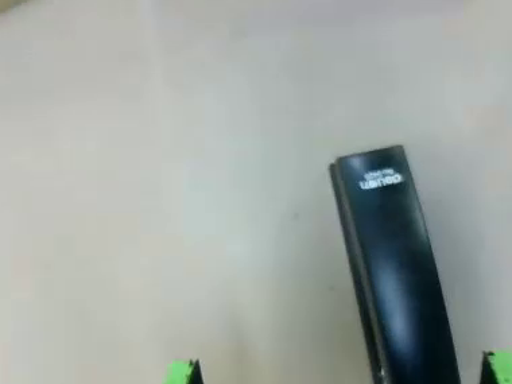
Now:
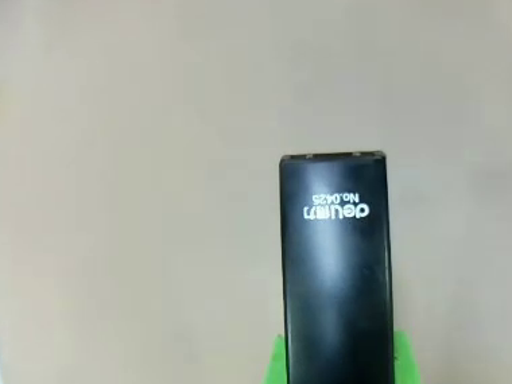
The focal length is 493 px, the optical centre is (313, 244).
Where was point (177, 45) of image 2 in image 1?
out of view
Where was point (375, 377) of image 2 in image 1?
on the gripper
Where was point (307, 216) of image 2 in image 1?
moved
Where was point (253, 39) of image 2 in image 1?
[46, 349]
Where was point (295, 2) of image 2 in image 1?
[90, 303]
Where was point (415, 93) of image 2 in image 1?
out of view
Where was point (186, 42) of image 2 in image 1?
out of view
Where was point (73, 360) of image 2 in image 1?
out of view
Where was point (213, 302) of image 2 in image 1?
out of view
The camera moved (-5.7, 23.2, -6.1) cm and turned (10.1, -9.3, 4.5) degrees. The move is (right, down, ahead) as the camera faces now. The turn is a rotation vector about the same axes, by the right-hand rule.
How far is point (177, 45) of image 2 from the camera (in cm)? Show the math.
In image 1: out of view, so can't triangulate
Estimated depth: about 29.9 cm
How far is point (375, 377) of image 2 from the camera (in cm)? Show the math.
In image 1: it moves with the camera, so can't triangulate
Estimated depth: about 11.9 cm
